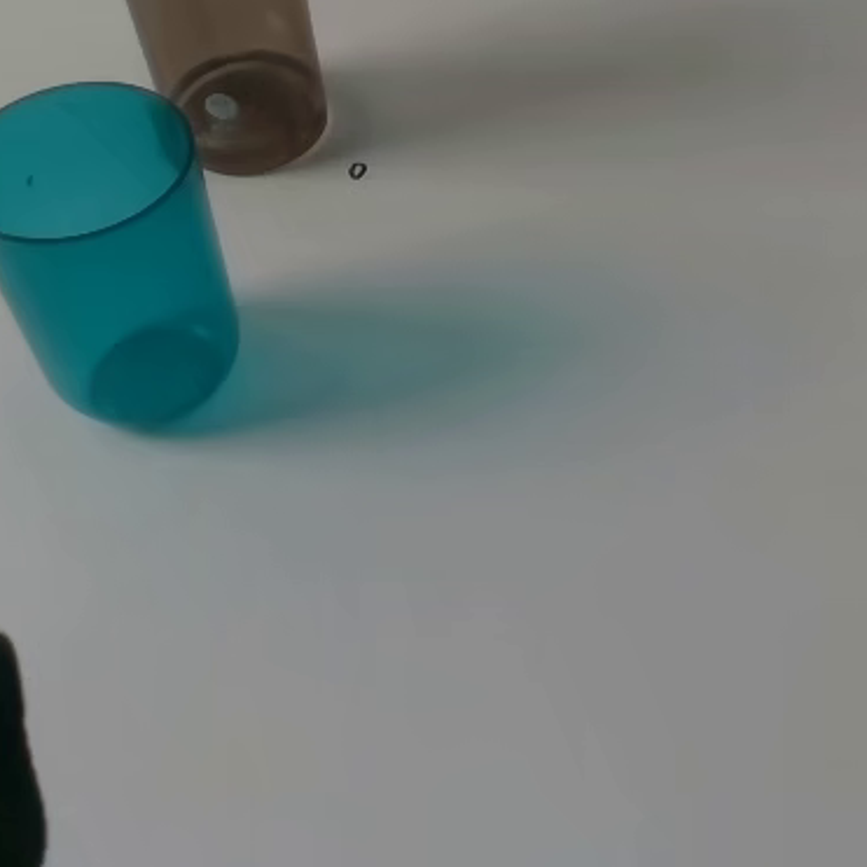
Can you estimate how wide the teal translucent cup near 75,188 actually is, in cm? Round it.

Close to 6 centimeters.

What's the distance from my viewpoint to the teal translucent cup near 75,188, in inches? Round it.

17 inches, roughly.

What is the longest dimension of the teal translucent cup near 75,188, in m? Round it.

My estimate is 0.11 meters.

